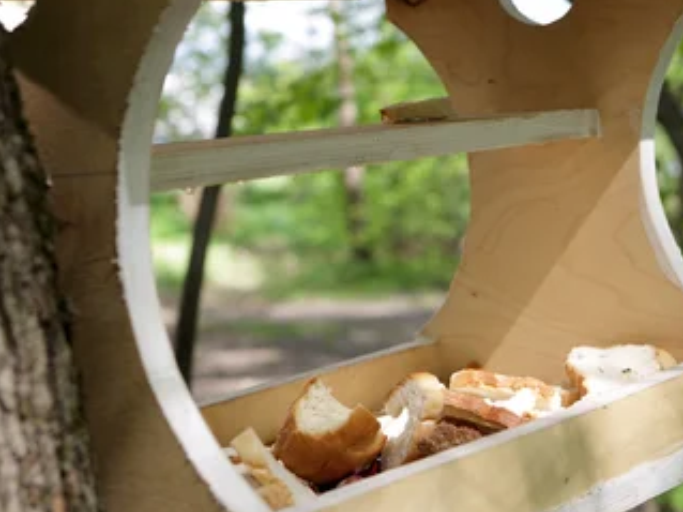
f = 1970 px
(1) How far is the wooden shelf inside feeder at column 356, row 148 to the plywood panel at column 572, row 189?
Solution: 24.0 centimeters
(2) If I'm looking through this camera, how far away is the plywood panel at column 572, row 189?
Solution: 109.6 centimeters
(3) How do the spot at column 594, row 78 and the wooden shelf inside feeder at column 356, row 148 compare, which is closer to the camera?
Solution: The wooden shelf inside feeder at column 356, row 148
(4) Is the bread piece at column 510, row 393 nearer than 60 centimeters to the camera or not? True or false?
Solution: False
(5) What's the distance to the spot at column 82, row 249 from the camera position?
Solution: 79.8 centimeters
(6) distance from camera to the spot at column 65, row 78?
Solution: 79.7 centimeters
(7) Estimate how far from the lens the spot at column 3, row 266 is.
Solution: 74.8 centimeters
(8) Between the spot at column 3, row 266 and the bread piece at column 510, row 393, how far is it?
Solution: 36.7 centimeters
